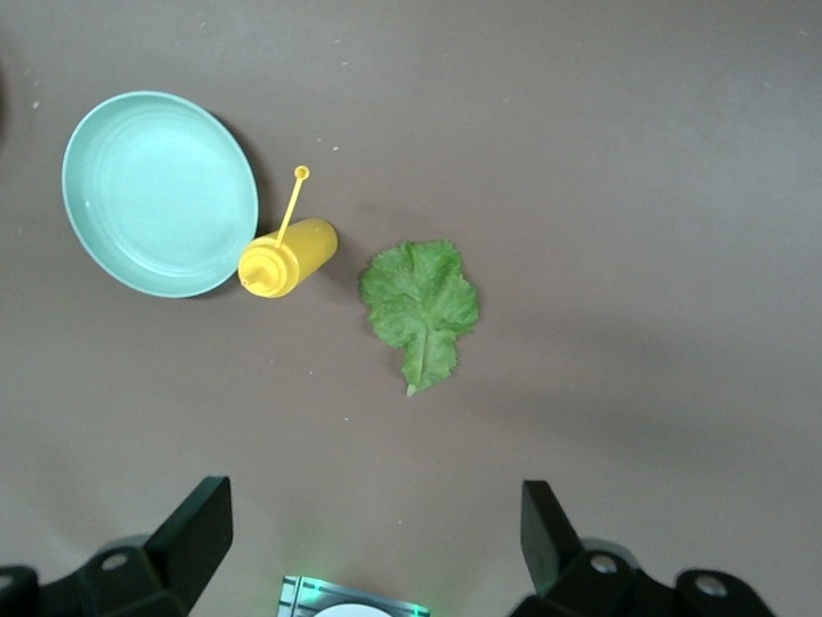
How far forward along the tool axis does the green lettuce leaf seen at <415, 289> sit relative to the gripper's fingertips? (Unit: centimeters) approximately 35.4 centimeters
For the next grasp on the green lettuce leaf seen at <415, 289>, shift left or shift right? right
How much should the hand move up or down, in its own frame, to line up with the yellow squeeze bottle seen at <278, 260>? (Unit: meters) up by 0.073 meters
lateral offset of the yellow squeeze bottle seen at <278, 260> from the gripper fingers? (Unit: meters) left by 0.088 meters
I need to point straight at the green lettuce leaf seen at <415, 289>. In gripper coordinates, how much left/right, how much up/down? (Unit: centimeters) right by 1.5 centimeters, then up by 4.1 centimeters
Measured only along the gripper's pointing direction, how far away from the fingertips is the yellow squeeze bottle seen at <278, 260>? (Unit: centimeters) approximately 21.4 centimeters
